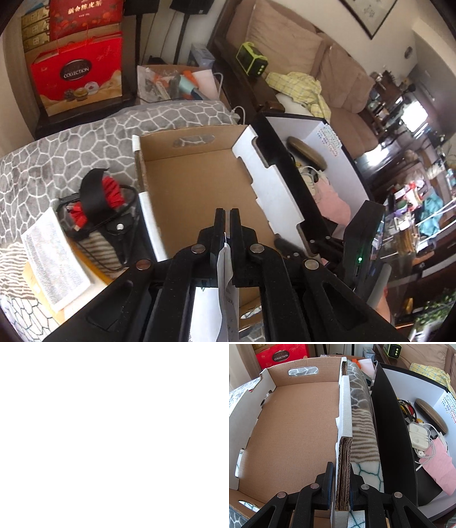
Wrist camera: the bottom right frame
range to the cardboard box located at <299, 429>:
15.4 centimetres
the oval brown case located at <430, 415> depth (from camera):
24.9 centimetres
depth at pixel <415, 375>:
22.7 centimetres
